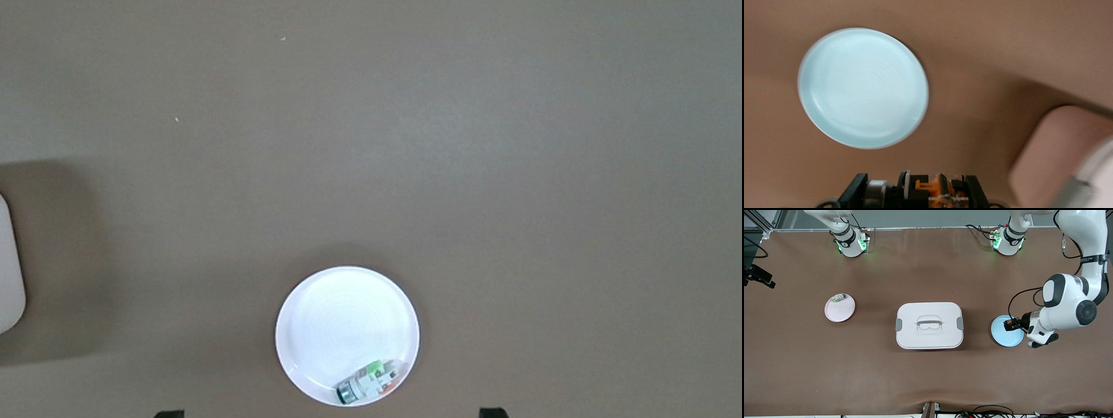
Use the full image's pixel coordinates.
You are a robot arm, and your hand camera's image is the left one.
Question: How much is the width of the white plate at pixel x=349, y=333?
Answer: 19 centimetres

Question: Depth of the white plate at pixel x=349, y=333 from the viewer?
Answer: 65 centimetres

